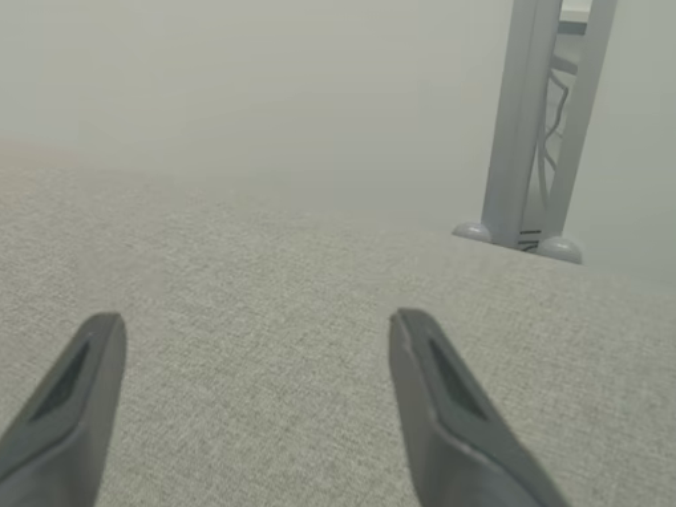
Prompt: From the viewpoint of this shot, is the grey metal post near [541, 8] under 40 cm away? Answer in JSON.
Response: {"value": false}

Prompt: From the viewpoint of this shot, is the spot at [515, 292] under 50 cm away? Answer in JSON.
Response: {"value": true}

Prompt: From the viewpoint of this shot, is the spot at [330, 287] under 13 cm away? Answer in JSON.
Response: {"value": false}

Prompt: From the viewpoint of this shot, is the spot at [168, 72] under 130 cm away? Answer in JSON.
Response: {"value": true}

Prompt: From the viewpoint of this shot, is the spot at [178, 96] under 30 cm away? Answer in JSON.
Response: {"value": false}

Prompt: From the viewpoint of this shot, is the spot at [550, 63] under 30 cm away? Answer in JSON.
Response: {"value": false}

